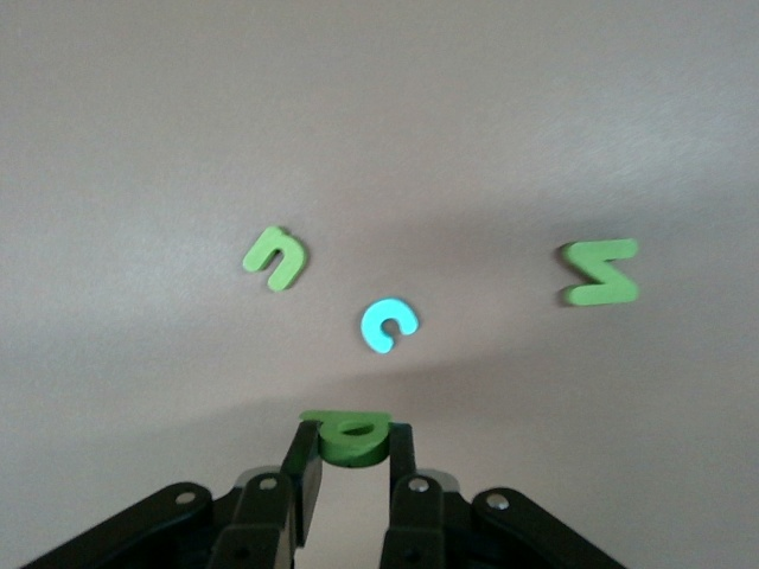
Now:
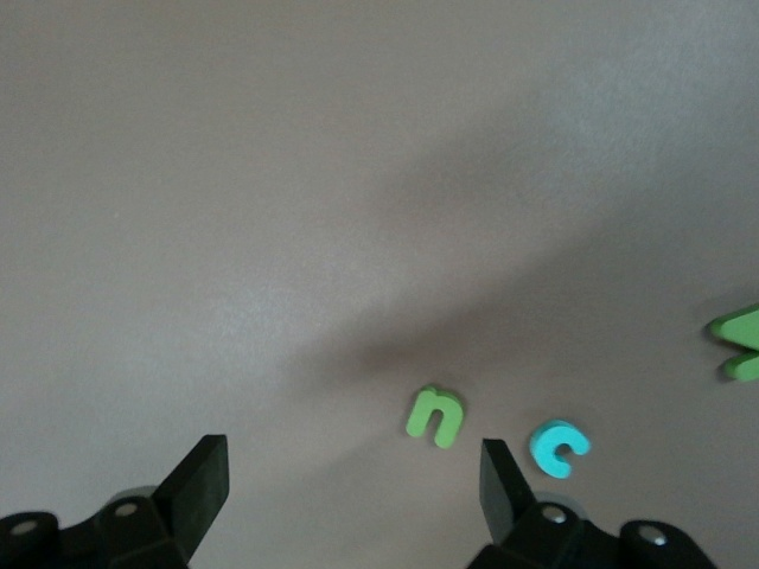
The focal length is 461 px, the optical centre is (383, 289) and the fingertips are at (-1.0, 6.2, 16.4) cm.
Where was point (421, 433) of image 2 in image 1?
[257, 268]
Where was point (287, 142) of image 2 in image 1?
out of view
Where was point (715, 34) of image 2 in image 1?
out of view
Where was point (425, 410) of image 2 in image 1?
[267, 246]
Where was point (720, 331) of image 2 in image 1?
[568, 251]
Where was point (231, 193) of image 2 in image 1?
out of view
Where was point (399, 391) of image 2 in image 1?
[247, 223]
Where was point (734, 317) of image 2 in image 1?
[585, 241]
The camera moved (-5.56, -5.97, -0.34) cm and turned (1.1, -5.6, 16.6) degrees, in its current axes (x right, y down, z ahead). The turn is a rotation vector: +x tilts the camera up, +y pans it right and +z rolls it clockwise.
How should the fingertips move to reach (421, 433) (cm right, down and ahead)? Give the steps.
Match in image 1: (257, 268)
Lens distortion: small
Without the rotation = (257, 268) rotated by (-1.1, 5.6, -16.6) degrees = (304, 307)
Shift in y = 307 - 433 = -126 px
Pixels from centre = 307 - 289 = 18 px
Depth = (focal length × move down - pixels from centre × move ahead) / shift = (461 × (-5.97) - 18 × (-0.34)) / (-126) = (-2752.17 - (-6.12)) / (-126) = -2746.05 / (-126) = 21.8 cm
Right of the camera = (x - centre x) × depth / focal length = (421 - 383) × 21.8 / 461 = 1.8 cm
Down from the camera = (y - centre y) × depth / focal length = (433 - 289) × 21.8 / 461 = 6.8 cm
From the fingertips = (right, down, depth) - fingertips = (1.8, 6.8, 21.8) - (-1.0, 6.2, 16.4) = (2.8, 0.6, 5.4) cm
Between the fingers? no
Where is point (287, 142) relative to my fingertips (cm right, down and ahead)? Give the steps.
Match in image 1: out of view, so can't triangulate
Depth ≈ 21.8 cm
Right of the camera = (x - centre x) × depth / focal length = (287 - 383) × 21.8 / 461 = -4.5 cm
Down from the camera = (y - centre y) × depth / focal length = (142 - 289) × 21.8 / 461 = -7.0 cm
From the fingertips = (right, down, depth) - fingertips = (-4.5, -7.0, 21.8) - (-1.0, 6.2, 16.4) = (-3.5, -13.2, 5.4) cm
Between the fingers? no
